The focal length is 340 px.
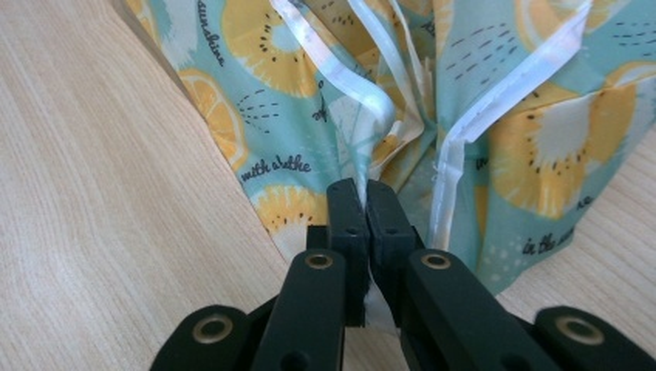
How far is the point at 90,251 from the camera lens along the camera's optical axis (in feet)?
0.405

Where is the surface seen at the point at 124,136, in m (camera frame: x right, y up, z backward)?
(-0.085, 0.020, -0.140)

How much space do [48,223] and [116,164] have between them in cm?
3.3

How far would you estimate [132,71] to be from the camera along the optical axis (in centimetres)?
15.1

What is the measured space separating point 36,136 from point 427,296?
0.170 metres

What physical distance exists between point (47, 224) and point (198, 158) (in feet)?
0.205

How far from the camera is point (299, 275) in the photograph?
0.210 feet

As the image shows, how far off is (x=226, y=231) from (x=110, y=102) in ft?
0.269

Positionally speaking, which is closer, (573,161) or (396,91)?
(573,161)

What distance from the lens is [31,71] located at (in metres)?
0.155

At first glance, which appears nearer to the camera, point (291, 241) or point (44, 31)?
point (291, 241)

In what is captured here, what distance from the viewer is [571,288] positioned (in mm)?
105

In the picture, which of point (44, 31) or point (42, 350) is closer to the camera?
point (42, 350)

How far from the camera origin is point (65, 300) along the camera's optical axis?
118mm

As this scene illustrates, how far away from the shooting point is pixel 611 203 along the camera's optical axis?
0.372ft

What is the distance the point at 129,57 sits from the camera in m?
0.154

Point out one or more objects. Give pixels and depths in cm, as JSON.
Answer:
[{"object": "cloth", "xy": [403, 116], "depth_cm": 11.0}]

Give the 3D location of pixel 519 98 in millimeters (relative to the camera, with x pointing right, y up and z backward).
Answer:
(52, 24, -91)
